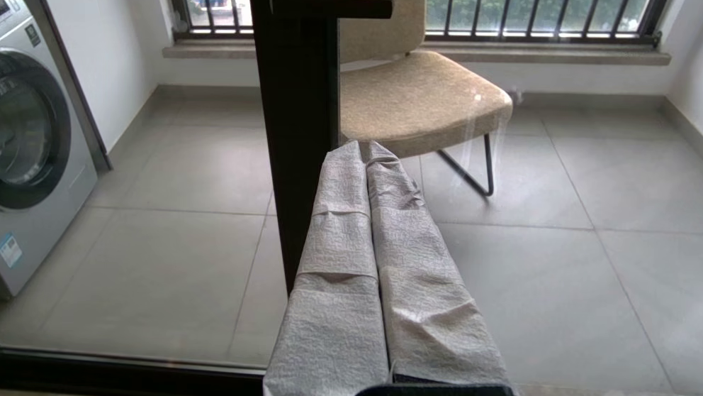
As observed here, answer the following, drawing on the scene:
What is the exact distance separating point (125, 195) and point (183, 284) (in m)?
0.524

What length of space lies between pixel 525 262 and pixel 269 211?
2.910 ft

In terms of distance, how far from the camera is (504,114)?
151.1 cm

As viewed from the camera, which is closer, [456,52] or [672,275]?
[672,275]

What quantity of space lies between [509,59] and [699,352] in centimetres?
128.3

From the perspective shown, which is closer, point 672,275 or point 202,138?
point 672,275

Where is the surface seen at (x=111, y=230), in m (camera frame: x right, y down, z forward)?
(-0.866, 0.119, 1.616)

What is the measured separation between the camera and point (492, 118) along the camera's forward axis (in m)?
1.501

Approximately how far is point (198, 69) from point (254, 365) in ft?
4.765

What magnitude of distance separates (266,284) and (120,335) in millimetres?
451

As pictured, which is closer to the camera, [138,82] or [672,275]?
[672,275]

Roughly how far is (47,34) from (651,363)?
80.34 inches

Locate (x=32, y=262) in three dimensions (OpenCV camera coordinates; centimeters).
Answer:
(-102.2, 20.9, 141.9)

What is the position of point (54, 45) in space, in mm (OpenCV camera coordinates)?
(-986, -505, 1461)

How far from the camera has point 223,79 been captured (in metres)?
2.161

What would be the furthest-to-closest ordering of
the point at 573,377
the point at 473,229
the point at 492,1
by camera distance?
the point at 492,1, the point at 473,229, the point at 573,377

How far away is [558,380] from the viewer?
1245mm

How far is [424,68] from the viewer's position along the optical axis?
1.724 meters

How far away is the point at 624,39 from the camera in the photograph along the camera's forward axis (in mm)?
2075

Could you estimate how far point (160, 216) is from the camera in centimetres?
166.3

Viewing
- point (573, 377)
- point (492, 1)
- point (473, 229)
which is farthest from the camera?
point (492, 1)

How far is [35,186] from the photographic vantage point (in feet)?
4.529

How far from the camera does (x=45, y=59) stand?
55.30 inches
